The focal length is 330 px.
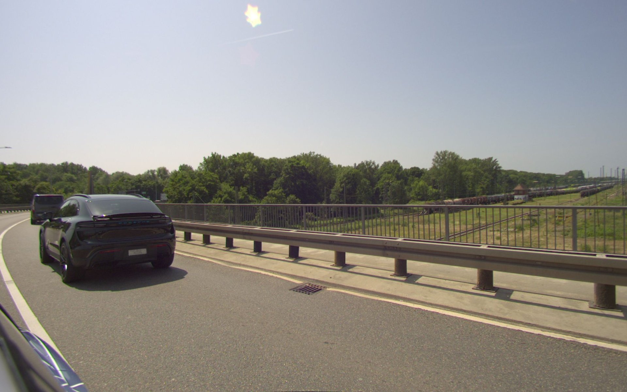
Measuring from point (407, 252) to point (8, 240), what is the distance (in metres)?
49.3

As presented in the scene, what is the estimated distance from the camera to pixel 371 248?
180 feet

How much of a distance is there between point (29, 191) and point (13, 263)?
74.5 m

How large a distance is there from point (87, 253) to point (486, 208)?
971 cm

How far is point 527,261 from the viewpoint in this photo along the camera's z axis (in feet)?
136

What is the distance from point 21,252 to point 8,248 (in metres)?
1.43

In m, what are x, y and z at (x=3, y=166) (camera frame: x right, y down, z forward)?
(-60.57, -5.43, 64.60)

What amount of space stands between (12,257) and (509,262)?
47682 millimetres

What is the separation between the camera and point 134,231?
5175 millimetres

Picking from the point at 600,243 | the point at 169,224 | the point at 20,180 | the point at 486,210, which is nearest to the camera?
the point at 169,224

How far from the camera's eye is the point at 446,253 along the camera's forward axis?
48.4 m

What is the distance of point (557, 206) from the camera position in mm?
6287

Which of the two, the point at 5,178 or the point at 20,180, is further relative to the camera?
the point at 20,180

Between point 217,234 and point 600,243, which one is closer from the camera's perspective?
point 217,234

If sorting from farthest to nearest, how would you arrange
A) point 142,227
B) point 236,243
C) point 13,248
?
point 13,248 → point 236,243 → point 142,227

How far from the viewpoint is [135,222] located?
5221 millimetres

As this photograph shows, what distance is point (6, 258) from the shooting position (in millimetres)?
8765

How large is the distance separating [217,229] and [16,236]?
42.5ft

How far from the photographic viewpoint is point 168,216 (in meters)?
5.68

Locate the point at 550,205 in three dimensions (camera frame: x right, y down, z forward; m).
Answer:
(4.72, 0.20, 6.37)

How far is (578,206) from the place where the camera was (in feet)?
20.0

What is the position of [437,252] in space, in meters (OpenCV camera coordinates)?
(19.23, 8.33, 48.61)
